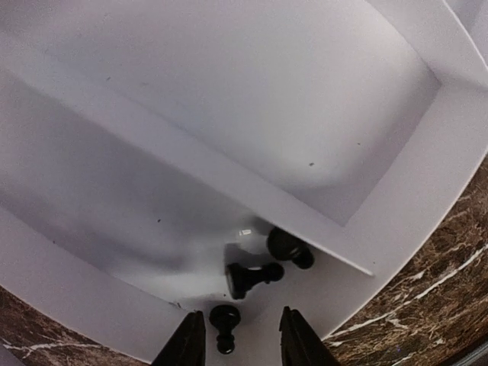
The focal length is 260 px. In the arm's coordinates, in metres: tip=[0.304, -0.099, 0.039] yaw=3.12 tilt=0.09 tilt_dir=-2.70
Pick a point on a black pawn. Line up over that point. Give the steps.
Black pawn: at (224, 316)
Going straight down, the gripper lands at: (240, 294)
Offset right in the image ≈ -0.008 m
Offset up in the image ≈ -0.018 m
Image right, in the arm's axes = (cos(yaw), sin(yaw)) = (cos(3.12), sin(3.12)) = (-1.000, 0.022)
Image up, in the arm's axes = (-sin(yaw), cos(yaw)) = (-0.022, -1.000)
Move = offset right × image right + offset up × image up = -0.008 × (-1.000, 0.022) + (-0.018) × (-0.022, -1.000) = (0.008, 0.018) m
New position = tip + move = (0.304, -0.099) + (0.008, 0.018) = (0.312, -0.081) m
Length of the move = √(0.008² + 0.018²) = 0.01970 m
Lined up before moving (within 0.02 m)? 0.01970 < 0.02, so yes
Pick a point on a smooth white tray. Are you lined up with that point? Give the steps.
Smooth white tray: at (171, 130)
Going straight down, the gripper lands at: (240, 294)
Offset right in the image ≈ -0.022 m
Offset up in the image ≈ 0.071 m
Image right, in the arm's axes = (cos(yaw), sin(yaw)) = (cos(3.12), sin(3.12)) = (-1.000, 0.022)
Image up, in the arm's axes = (-sin(yaw), cos(yaw)) = (-0.022, -1.000)
Move = offset right × image right + offset up × image up = -0.022 × (-1.000, 0.022) + 0.071 × (-0.022, -1.000) = (0.020, -0.071) m
New position = tip + move = (0.304, -0.099) + (0.020, -0.071) = (0.324, -0.170) m
Length of the move = √(0.020² + (-0.071)²) = 0.074 m
Lined up (within 0.02 m)? 0.074 ≥ 0.02, so no
